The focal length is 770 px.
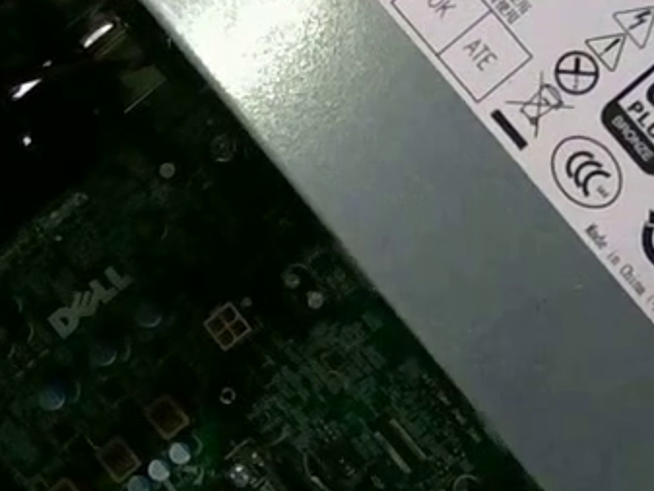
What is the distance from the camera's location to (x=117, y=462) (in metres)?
0.217

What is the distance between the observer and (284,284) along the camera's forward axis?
222 millimetres

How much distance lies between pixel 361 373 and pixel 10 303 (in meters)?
0.103

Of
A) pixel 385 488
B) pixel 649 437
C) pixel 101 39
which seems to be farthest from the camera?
pixel 385 488

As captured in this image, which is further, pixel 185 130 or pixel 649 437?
pixel 185 130

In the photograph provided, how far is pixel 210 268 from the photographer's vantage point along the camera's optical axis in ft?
0.736

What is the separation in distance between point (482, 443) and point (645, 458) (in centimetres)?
14.6

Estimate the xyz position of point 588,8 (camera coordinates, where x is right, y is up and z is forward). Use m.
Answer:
(0.027, 0.024, 0.076)

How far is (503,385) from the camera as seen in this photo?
0.248 feet

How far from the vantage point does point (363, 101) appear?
78 millimetres

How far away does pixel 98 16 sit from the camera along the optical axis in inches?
7.63

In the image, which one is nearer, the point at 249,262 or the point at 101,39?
the point at 101,39

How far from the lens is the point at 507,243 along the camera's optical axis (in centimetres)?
7.6

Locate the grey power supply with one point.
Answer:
[559, 140]

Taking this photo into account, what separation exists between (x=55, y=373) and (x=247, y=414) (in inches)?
2.23

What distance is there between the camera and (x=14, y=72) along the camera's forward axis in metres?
0.181

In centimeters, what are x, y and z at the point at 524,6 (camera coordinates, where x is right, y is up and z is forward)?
(2.0, 2.4, 7.7)

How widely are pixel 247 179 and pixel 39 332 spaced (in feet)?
0.244
